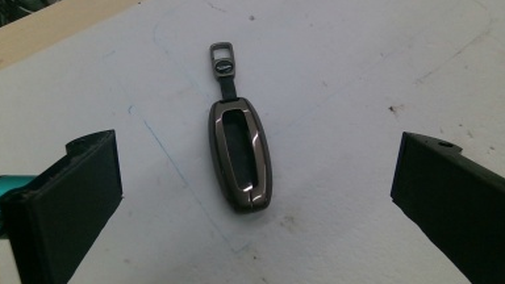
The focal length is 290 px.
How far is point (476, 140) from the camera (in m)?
0.22
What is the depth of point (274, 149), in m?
0.22
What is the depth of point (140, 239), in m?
0.19
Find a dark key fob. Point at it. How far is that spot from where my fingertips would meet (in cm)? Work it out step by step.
Where the fingertips would meet: pixel (252, 145), depth ~ 11.4 cm
Dark key fob: pixel (236, 130), depth ~ 21.2 cm
Forward = object depth - fingertip depth = 21.2 - 11.4 = 9.8 cm
Right of the fingertips ~ -0.3 cm
Down from the fingertips ~ -0.4 cm
Distance = sqrt(forward**2 + right**2 + down**2) = sqrt(9.8**2 + (-0.3)**2 + (-0.4)**2) = 9.8 cm
